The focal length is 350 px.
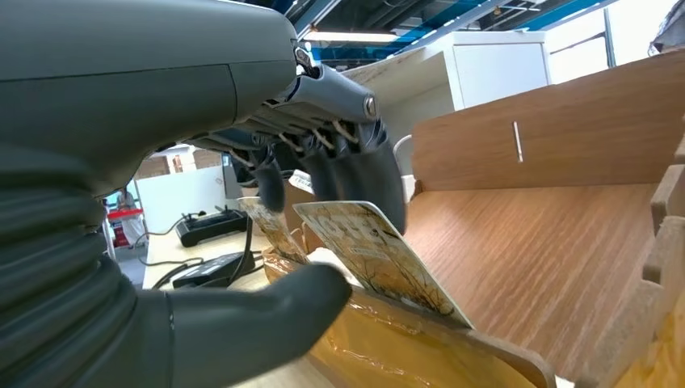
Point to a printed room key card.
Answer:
(380,254)

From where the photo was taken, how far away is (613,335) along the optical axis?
75 mm
